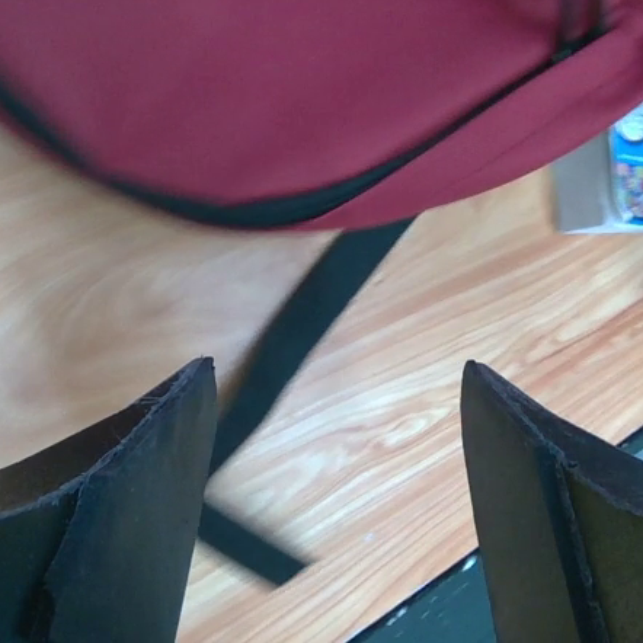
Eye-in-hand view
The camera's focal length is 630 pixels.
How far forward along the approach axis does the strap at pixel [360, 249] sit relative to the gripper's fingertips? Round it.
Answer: 5 in
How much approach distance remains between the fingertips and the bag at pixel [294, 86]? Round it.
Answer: 5 in
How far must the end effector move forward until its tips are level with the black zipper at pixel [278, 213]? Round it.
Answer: 4 in
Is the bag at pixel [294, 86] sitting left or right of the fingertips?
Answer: left
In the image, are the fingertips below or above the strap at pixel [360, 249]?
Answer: below
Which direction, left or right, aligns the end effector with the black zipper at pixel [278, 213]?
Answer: left
